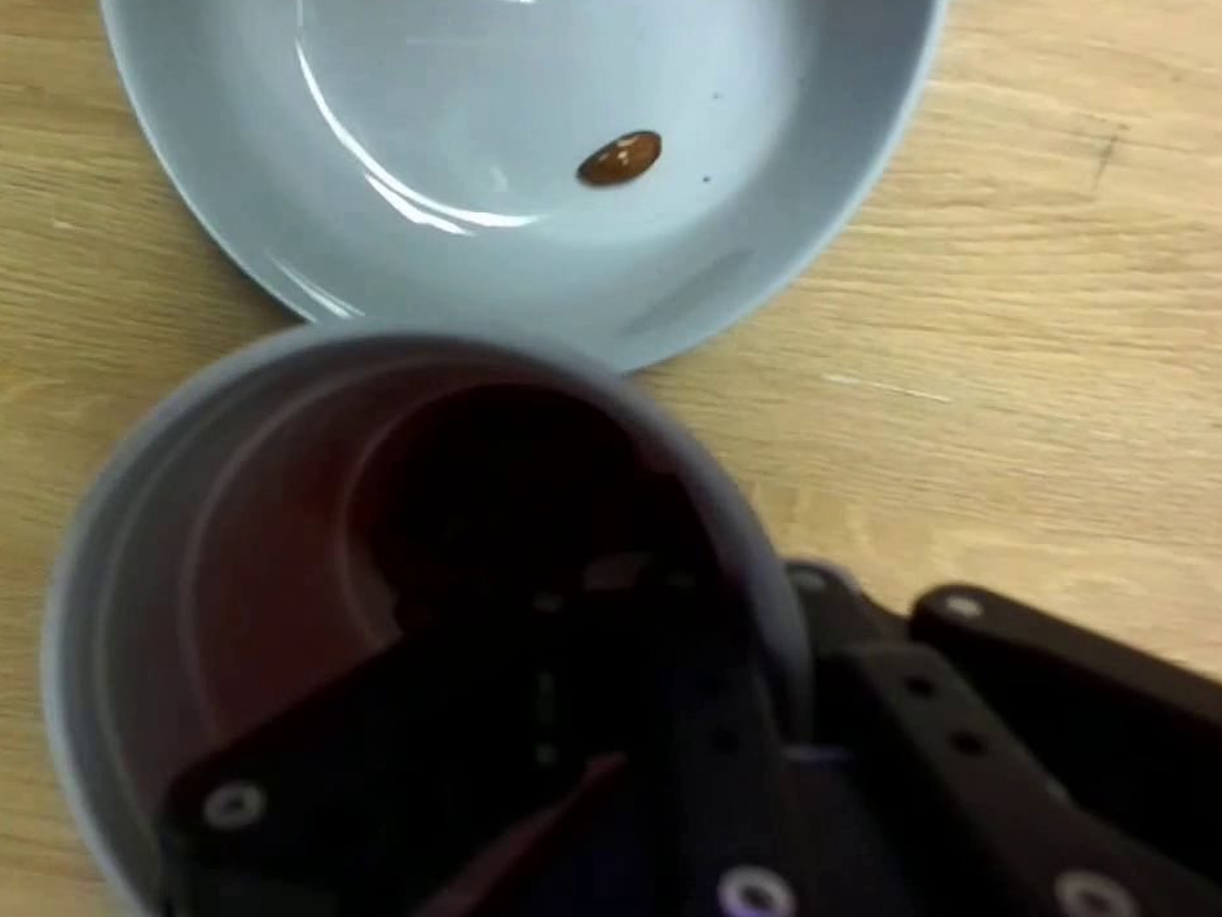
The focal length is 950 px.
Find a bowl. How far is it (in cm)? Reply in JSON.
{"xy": [377, 118], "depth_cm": 25.9}
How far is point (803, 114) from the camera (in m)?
0.249
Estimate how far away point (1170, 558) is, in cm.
32.5
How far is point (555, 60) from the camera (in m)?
0.257
